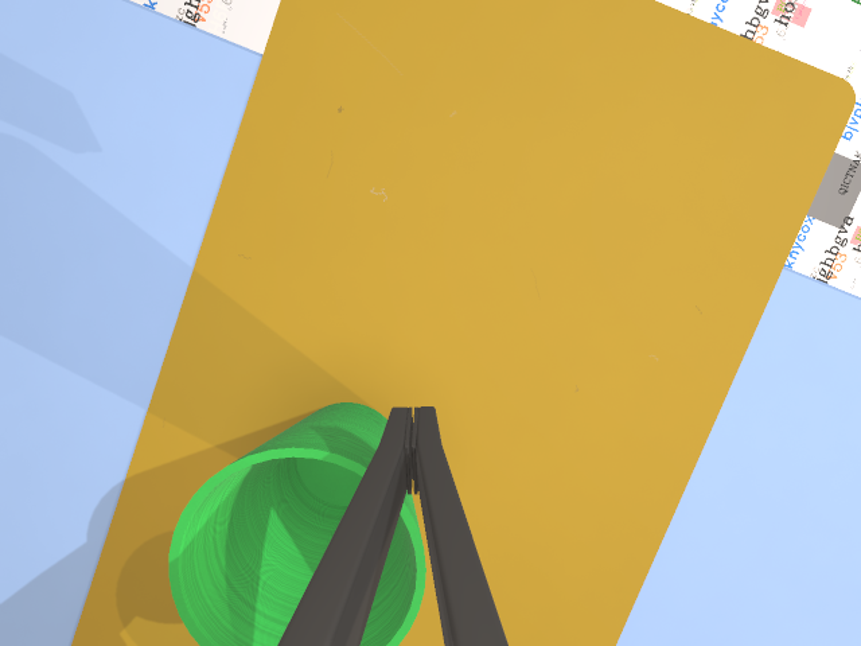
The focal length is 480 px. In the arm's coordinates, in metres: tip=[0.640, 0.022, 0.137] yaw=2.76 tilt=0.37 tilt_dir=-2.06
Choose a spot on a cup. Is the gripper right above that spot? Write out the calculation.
Cup: pixel (284, 534)
Going straight down, the gripper lands at: (418, 369)
Error right in the picture ~ -0.060 m
Error up in the picture ~ -0.065 m
Picture right, in the arm's axes = (cos(yaw), sin(yaw)) = (cos(2.76), sin(2.76)) = (-0.928, 0.372)
Picture up, in the arm's axes = (-sin(yaw), cos(yaw)) = (-0.372, -0.928)
Move = error right * picture right + error up * picture up = -0.060 * (-0.928, 0.372) + (-0.065) * (-0.372, -0.928) = (0.080, 0.038) m
Goal = tip + move = (0.640, 0.022) + (0.080, 0.038) = (0.720, 0.060) m
Distance to move = sqrt(0.080**2 + 0.038**2) = 0.089 m
Lined up (within 0.02 m)? 0.089 >= 0.02, so no
